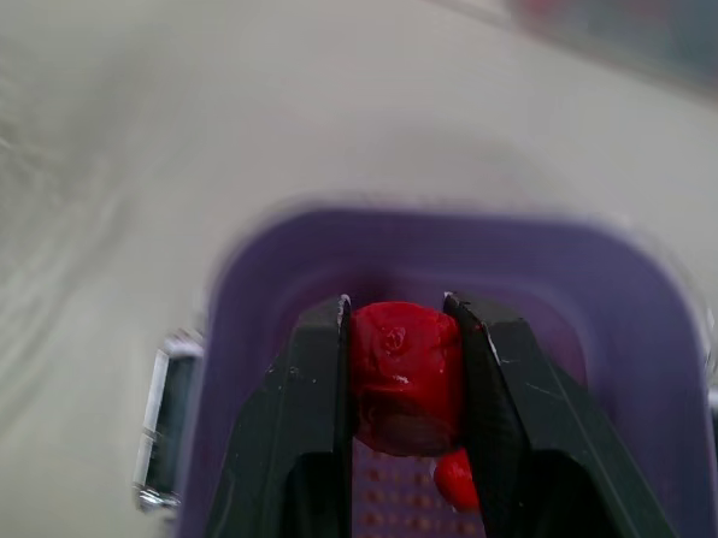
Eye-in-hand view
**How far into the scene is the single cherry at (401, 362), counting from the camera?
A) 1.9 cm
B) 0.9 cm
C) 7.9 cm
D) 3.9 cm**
C

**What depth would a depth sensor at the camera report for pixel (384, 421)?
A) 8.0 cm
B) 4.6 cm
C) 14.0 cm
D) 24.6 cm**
A

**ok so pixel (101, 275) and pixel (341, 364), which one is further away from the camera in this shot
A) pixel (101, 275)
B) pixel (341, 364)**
A

